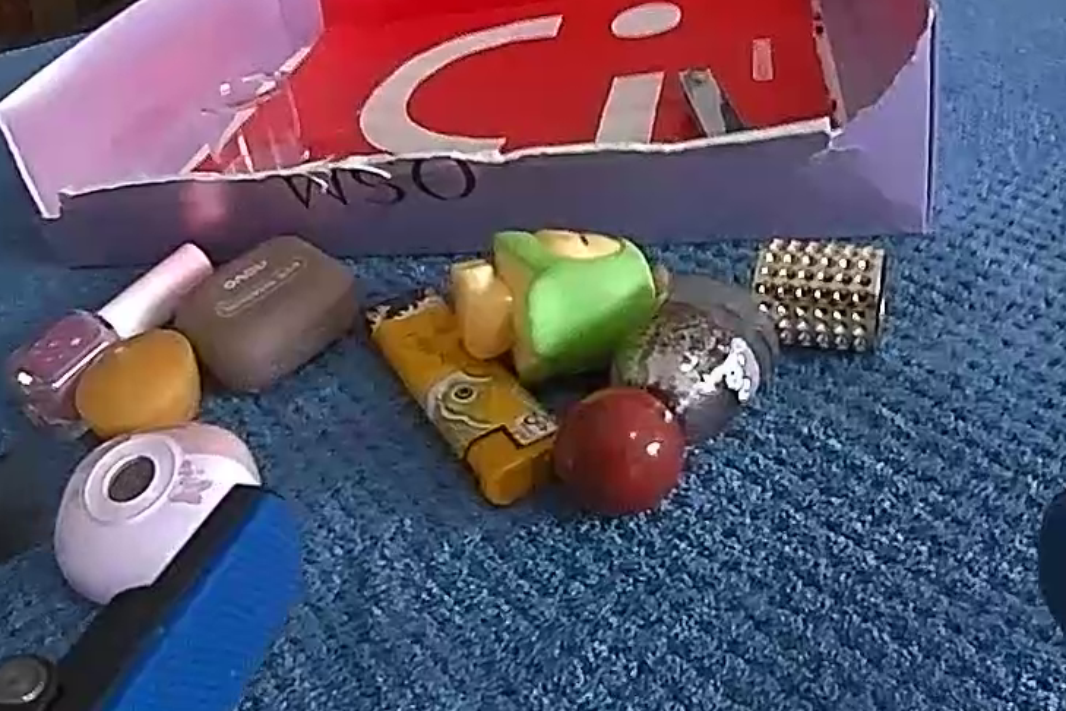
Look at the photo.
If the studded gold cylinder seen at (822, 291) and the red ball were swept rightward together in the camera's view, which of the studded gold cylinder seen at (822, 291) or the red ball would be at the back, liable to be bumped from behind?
the red ball

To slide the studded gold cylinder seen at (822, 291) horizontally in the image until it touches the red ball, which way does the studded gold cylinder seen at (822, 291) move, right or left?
left

